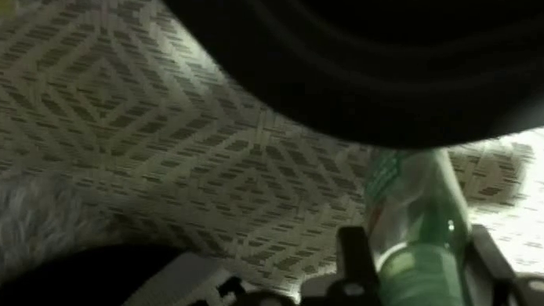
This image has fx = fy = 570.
<question>am i right that the spot at <542, 114> is further from camera than the spot at <144, 238></question>
<answer>no</answer>
<question>How far does the camera sit from the spot at <299, 131> (inches)?</question>
<answer>approximately 9.2 inches</answer>
<question>Is the spot at <194, 52> more in the foreground than the spot at <319, 88>?</question>
<answer>no</answer>
